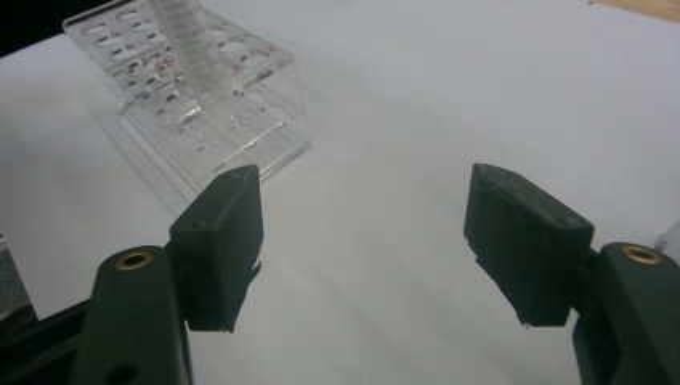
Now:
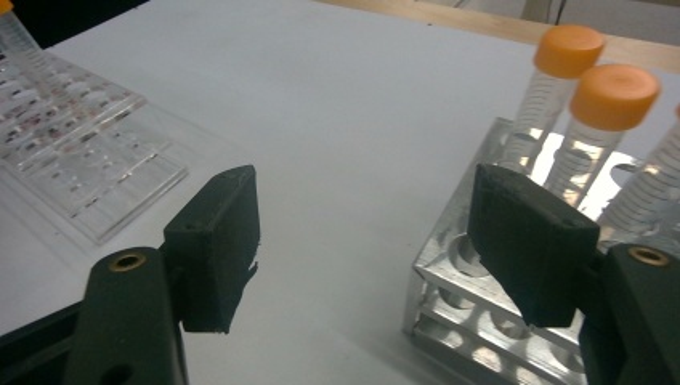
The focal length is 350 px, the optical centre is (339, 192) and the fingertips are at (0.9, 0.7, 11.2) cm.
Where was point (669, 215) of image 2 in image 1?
out of view
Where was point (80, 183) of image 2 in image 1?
[206, 143]
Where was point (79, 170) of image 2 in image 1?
[206, 129]
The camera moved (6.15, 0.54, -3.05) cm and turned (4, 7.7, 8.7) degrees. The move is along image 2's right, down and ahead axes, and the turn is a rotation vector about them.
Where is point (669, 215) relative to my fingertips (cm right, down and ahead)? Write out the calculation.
Same point in image 1: out of view, so can't triangulate
Depth ~ 13.3 cm
Right of the camera ~ 12.7 cm
Down from the camera ~ 0.9 cm
Offset = (right, down, depth) - fingertips = (12.7, 0.9, 13.3) - (0.9, 0.7, 11.2) = (11.8, 0.2, 2.1) cm
If I closed now, would that point be between the fingertips? no
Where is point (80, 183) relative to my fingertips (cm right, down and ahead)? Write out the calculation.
Same point in image 1: (206, 143)
Lens distortion: small
Without the rotation = (206, 143) rotated by (-4, -7.7, -8.7) degrees = (145, 191)
Shift in x = 145 - 80 = 65 px
Pixels from centre = 145 - 339 = -194 px
Depth = (focal length * move right - pixels from centre * move ahead) / shift = (350 * 6.15 - (-194) * (-3.05)) / 65 = (2152.5 - 591.7) / 65 = 1560.8 / 65 = 24.0 cm
Right of the camera = (x - centre x) * depth / focal length = (80 - 339) * 24.0 / 350 = -17.8 cm
Down from the camera = (y - centre y) * depth / focal length = (183 - 192) * 24.0 / 350 = -0.6 cm
Offset = (right, down, depth) - fingertips = (-17.8, -0.6, 24.0) - (0.9, 0.7, 11.2) = (-18.7, -1.3, 12.8) cm
If I closed now, would that point be between the fingertips? no
